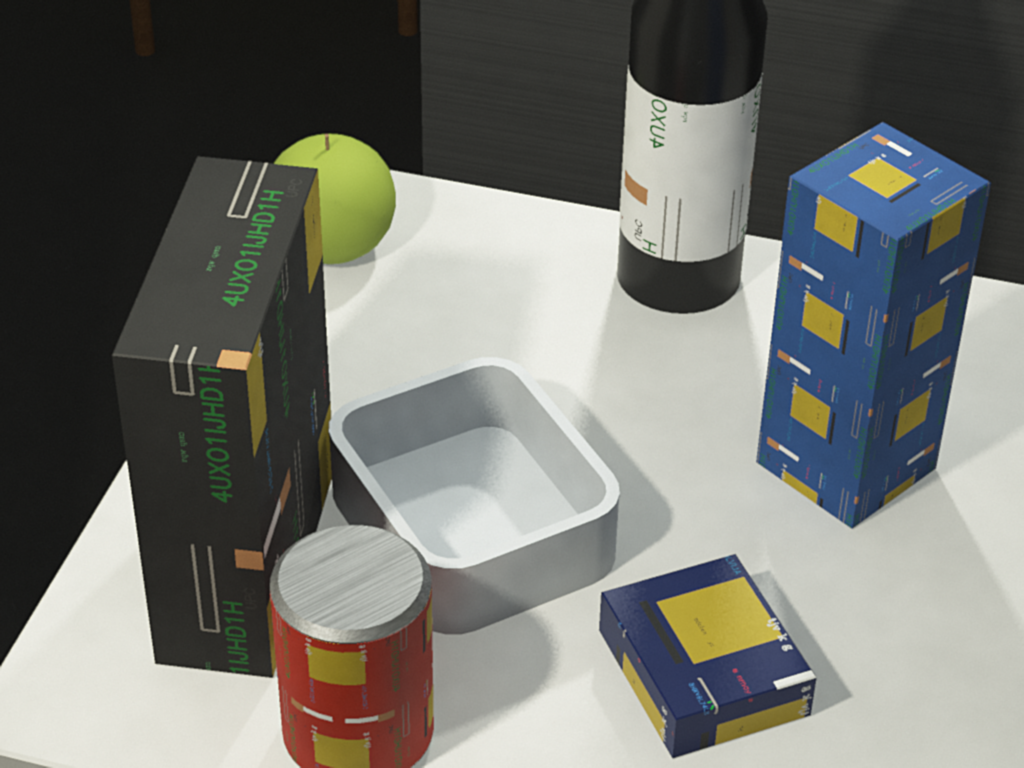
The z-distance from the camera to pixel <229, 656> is 1113 millimeters.
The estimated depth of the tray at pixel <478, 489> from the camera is 1219 millimeters.
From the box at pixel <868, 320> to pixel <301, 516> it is 305 millimeters.
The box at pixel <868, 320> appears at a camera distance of 1116 millimeters.
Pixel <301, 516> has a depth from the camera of 1149 millimeters.
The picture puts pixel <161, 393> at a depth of 1000 millimeters.
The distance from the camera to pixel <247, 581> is 1074 millimeters.
